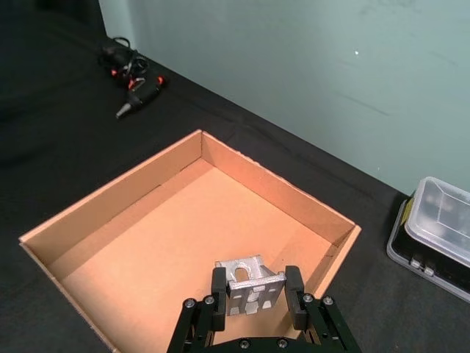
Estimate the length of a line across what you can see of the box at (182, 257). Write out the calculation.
Actual size ≈ 21.5 cm
Edges: (84, 317), (298, 189)
Size in pixels = √((298 - 84)² + (317 - 189)²) = 249 px
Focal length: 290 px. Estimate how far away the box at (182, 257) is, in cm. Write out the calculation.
Depth = focal length × actual size / size in pixels = 290 × 21.5 / 249 = 25.0 cm
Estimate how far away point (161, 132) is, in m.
0.389
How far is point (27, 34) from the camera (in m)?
0.546
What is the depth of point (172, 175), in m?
0.331
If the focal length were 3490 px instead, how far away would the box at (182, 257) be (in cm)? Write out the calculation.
Depth = focal length × actual size / size in pixels = 3490 × 21.5 / 249 = 301.3 cm
